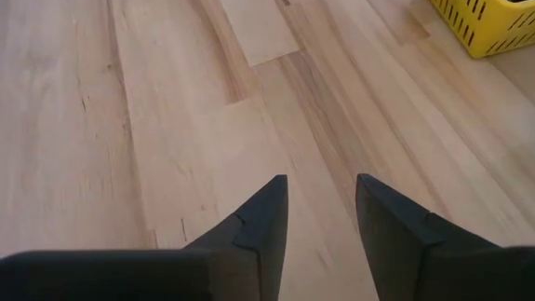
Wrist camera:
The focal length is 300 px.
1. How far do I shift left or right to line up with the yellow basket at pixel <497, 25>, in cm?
11.3 centimeters to the right
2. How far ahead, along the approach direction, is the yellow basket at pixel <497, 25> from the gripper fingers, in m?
0.100 meters
